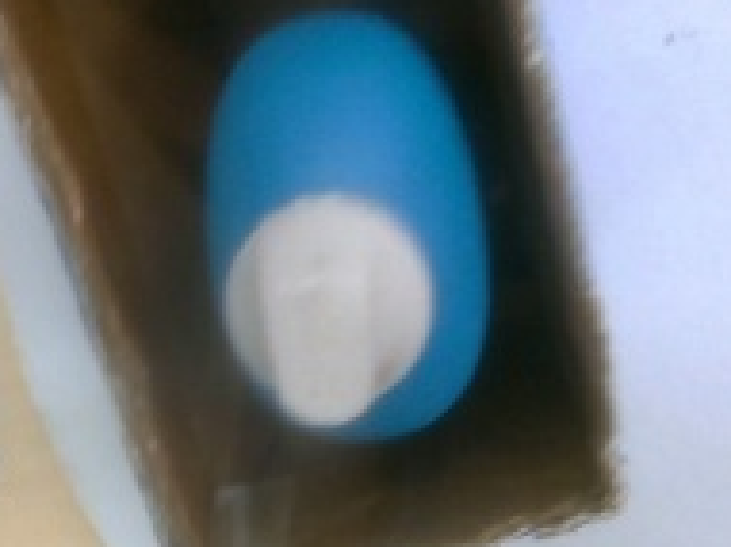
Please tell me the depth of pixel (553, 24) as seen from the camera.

30.0 centimeters.

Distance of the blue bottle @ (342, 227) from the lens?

12.6 centimeters.

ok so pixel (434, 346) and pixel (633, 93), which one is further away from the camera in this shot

Pixel (633, 93).

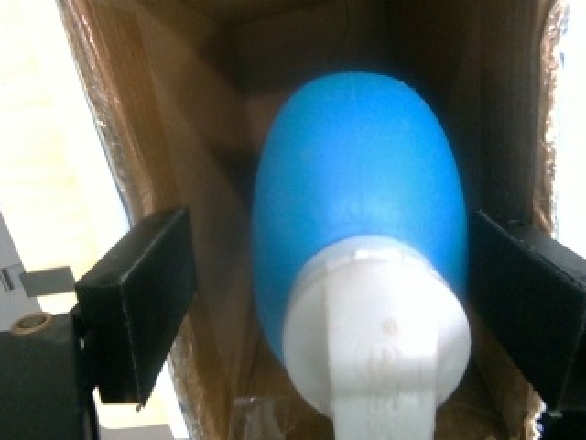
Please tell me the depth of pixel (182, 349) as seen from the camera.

10.8 centimeters.

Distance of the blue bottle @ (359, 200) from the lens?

7.4 centimeters.

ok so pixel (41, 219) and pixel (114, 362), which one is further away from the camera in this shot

Pixel (41, 219).

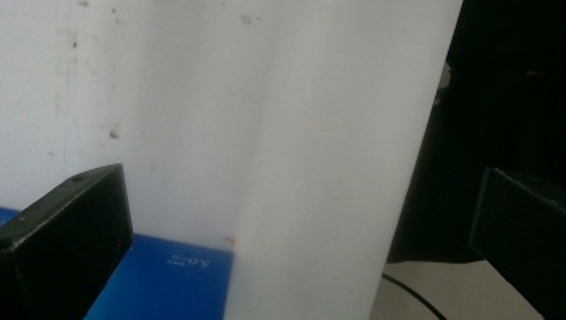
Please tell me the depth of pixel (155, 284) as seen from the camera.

24.6 centimeters.

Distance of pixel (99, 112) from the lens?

28.0 centimeters.

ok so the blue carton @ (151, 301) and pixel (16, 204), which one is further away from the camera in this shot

Pixel (16, 204).

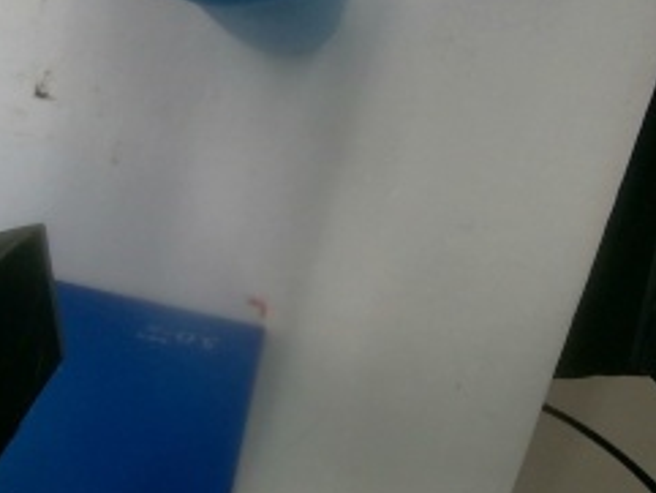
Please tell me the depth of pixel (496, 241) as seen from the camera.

27.2 centimeters.

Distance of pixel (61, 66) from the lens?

24.6 centimeters.

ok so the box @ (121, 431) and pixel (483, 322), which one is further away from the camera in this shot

Pixel (483, 322).

